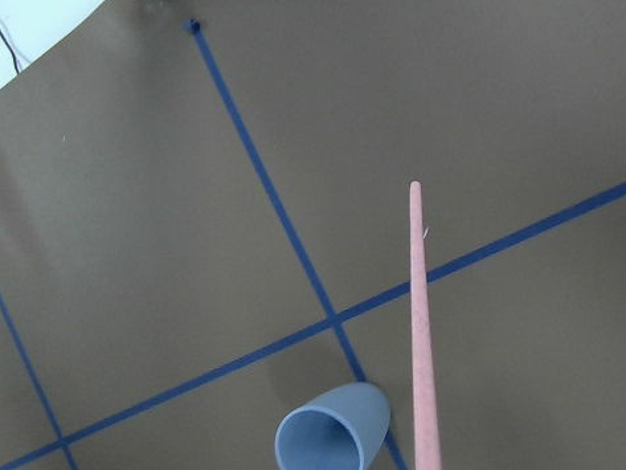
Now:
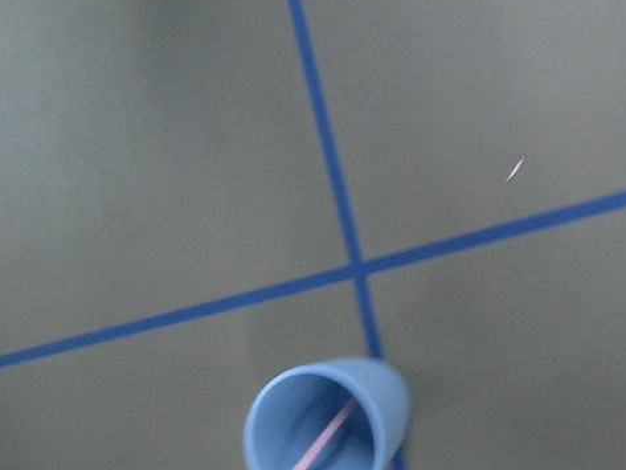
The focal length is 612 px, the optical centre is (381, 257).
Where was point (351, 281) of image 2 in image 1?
[331, 328]
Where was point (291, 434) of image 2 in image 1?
[307, 451]
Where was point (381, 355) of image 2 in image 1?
[363, 377]
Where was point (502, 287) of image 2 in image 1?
[433, 316]
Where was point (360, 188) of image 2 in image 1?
[322, 262]
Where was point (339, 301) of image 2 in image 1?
[327, 344]
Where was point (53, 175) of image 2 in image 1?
[106, 288]
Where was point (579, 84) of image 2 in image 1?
[454, 164]
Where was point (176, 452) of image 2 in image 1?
[240, 467]
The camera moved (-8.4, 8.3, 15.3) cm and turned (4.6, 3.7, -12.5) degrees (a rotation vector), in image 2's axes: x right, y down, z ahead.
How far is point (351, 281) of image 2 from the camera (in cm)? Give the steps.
In image 1: (331, 328)
Lens distortion: small
Without the rotation = (331, 328) rotated by (-4.6, -3.7, 12.5) degrees = (270, 362)
Disparity in x = 270 - 351 = -81 px
Pixels from centre = 270 - 381 = -111 px
Depth = (focal length · move right - pixels from centre · move ahead) / disparity = (612 · (-8.4) - (-111) · 15.3) / (-81) = (-5140.8 - (-1698.3)) / (-81) = -3442.5 / (-81) = 42.5 cm
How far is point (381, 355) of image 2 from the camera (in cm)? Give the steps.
In image 1: (363, 377)
Lens distortion: small
Without the rotation = (363, 377) rotated by (-4.6, -3.7, 12.5) degrees = (291, 418)
Disparity in x = 291 - 381 = -90 px
Pixels from centre = 291 - 381 = -90 px
Depth = (focal length · move right - pixels from centre · move ahead) / disparity = (612 · (-8.4) - (-90) · 15.3) / (-90) = (-5140.8 - (-1377)) / (-90) = -3763.8 / (-90) = 41.8 cm
